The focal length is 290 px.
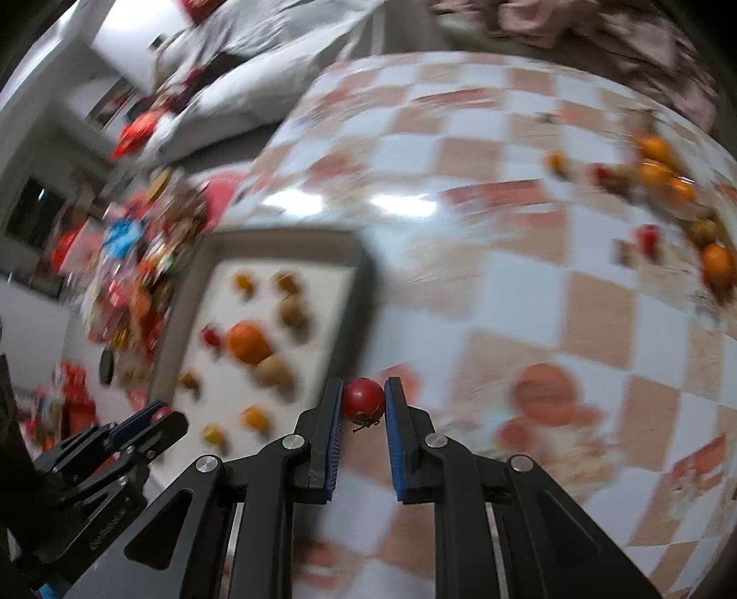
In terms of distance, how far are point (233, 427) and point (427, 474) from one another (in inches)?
8.53

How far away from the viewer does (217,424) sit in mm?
223

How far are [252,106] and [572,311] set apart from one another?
1462mm

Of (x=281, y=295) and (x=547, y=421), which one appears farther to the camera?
(x=281, y=295)

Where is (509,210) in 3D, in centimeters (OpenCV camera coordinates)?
(11.4, -7.3, 20.5)

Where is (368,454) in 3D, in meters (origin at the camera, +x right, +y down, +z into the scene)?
(0.000, 0.108, 0.179)

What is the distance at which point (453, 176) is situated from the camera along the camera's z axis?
0.768 feet

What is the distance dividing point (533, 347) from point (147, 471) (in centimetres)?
25.1

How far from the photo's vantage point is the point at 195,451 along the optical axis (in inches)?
8.72

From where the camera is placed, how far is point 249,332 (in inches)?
8.13

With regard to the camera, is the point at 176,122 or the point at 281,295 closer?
the point at 281,295

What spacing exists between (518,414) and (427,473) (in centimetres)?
12.7

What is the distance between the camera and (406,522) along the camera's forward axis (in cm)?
15.2

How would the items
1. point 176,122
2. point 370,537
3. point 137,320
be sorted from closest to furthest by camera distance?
point 370,537
point 137,320
point 176,122

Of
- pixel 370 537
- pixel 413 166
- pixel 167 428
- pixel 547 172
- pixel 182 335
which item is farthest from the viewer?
pixel 182 335

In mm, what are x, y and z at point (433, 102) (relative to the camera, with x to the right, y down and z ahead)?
(80, -242, 281)

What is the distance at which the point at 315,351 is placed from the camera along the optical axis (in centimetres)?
21.7

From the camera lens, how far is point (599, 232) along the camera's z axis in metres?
0.17

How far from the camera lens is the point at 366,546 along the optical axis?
0.15 meters

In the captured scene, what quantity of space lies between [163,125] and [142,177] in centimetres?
106.4

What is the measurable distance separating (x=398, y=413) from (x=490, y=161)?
241 mm

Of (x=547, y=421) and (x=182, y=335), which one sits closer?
(x=547, y=421)

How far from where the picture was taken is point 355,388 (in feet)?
0.37
